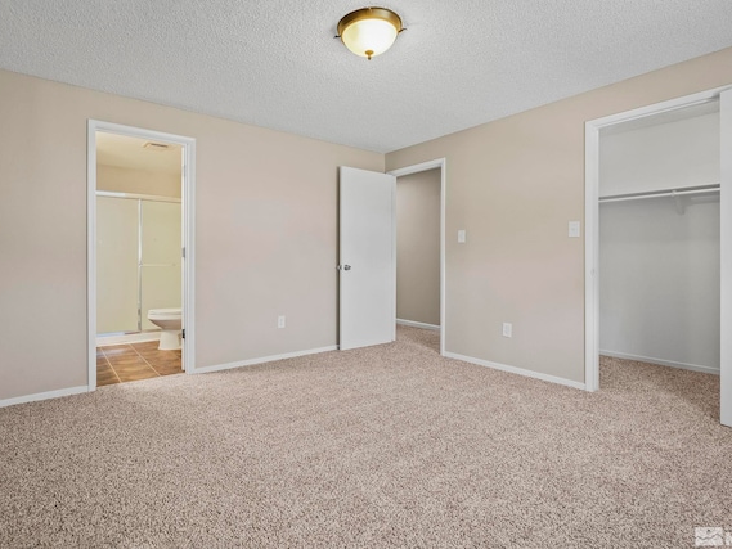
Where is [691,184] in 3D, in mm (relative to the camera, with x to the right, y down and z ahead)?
(2855, -791, 3623)

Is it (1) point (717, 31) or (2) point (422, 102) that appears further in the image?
(2) point (422, 102)

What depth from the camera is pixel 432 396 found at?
9.71ft

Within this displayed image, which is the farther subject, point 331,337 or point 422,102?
point 331,337

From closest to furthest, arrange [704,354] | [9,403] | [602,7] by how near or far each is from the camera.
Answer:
[602,7], [9,403], [704,354]

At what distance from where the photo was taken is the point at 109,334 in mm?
5003

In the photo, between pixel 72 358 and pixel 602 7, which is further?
pixel 72 358

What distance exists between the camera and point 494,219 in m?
3.78

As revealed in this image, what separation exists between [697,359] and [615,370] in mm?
768

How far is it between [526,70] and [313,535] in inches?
115

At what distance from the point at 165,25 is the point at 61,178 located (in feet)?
4.81

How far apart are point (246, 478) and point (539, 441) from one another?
1529mm

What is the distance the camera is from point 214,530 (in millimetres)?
1462

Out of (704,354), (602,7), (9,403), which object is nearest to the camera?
(602,7)

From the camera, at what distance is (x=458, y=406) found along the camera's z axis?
2750 mm

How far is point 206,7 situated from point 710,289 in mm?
4411

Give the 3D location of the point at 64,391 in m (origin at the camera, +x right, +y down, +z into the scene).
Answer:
(-2.19, 0.85, 2.95)

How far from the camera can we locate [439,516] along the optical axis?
156cm

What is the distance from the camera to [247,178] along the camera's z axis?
12.6 ft

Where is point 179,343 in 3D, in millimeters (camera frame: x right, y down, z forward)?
(-2170, 807, 4729)

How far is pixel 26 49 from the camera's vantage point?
8.00 ft

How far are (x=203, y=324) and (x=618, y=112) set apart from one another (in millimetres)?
3679

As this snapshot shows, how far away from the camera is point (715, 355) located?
3592mm
